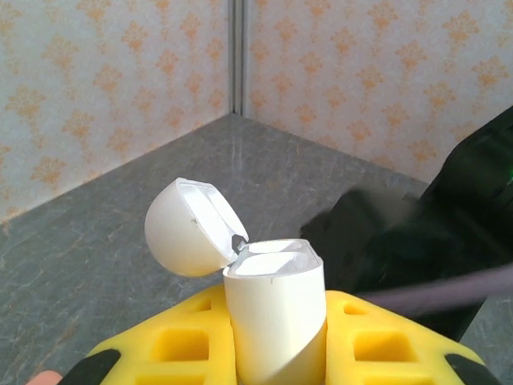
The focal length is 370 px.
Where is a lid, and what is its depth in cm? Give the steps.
Position in the image: (191, 225)
Endpoints: (163, 190), (219, 269)
Size in pixels = √((219 - 163)² + (269 - 190)²) = 97 px
Actual size ≈ 2.0 cm
Distance from the camera = focal length × actual size / size in pixels = 370 × 2.0 / 97 = 7.6 cm
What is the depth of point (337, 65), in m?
0.798
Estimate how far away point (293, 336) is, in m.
0.068
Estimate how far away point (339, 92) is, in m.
0.822
